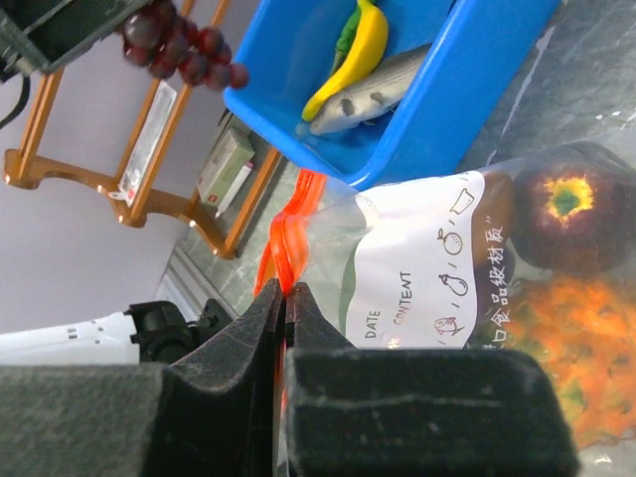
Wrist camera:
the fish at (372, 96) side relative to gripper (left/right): right
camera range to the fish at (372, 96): 45 cm
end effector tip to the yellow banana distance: 42 cm
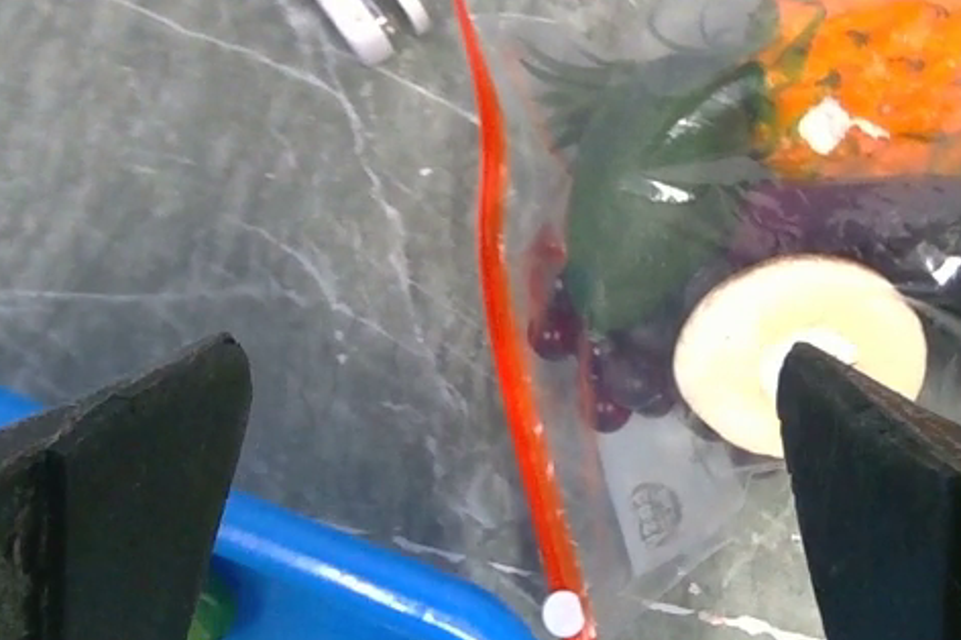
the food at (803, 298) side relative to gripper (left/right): right
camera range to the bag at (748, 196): 29 cm
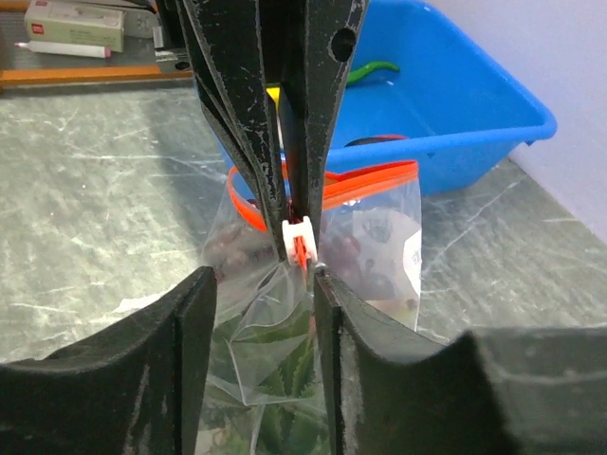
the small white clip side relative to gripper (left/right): right
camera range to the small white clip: 15 cm
